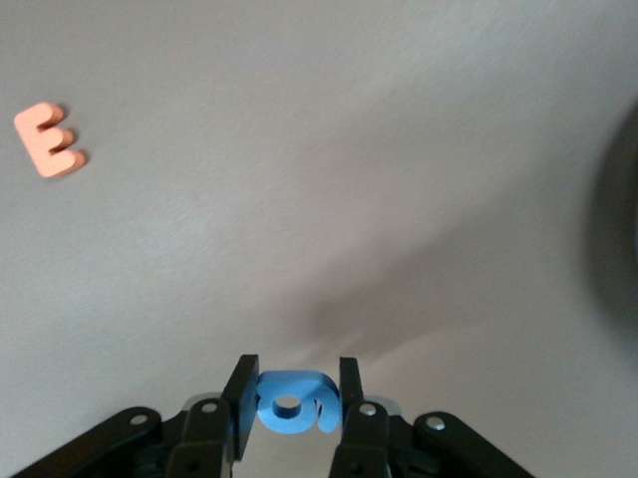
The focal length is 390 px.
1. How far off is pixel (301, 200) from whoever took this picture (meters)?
Roughly 0.189 m from the viewpoint.
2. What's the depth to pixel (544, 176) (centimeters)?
Approximately 18.2 cm.
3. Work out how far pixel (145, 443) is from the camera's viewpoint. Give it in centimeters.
That's 10.4 cm.
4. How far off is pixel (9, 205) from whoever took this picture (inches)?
The depth is 7.7 in.
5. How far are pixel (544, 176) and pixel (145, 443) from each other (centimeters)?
19.2 cm
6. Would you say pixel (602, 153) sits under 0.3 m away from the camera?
Yep.
